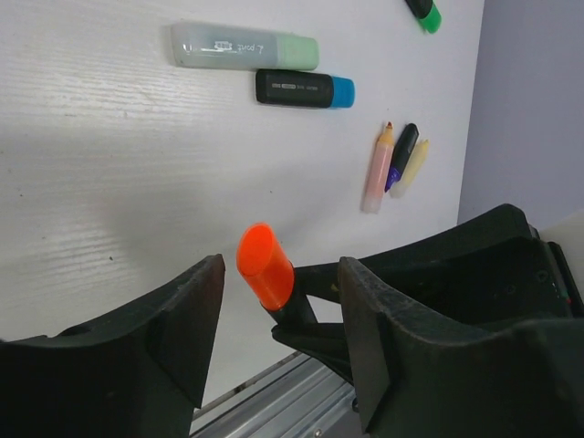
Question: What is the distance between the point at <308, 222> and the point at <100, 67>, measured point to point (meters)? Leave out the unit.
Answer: 0.203

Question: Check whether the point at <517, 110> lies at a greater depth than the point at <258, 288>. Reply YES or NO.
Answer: YES

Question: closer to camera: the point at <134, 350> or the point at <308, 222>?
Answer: point at <134, 350>

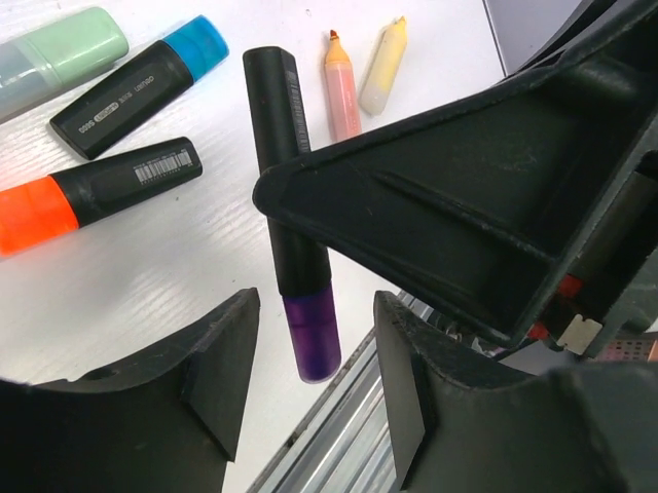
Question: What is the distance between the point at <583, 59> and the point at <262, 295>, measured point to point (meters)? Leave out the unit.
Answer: 0.225

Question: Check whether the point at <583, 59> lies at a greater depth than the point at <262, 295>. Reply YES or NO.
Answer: NO

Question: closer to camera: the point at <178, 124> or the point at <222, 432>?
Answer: point at <222, 432>

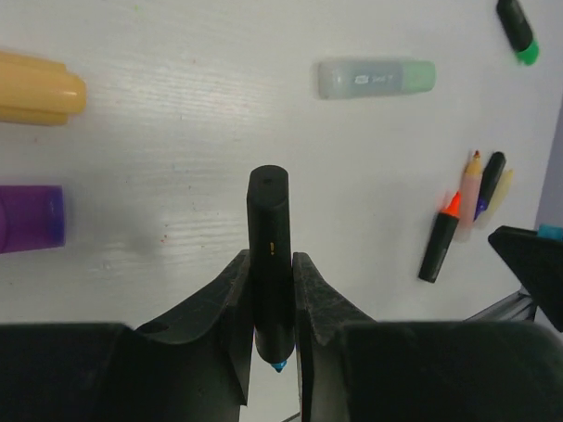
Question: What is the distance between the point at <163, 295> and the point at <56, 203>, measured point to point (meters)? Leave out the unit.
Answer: 0.074

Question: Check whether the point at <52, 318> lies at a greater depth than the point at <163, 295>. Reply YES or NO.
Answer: NO

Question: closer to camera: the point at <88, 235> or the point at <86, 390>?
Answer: point at <86, 390>

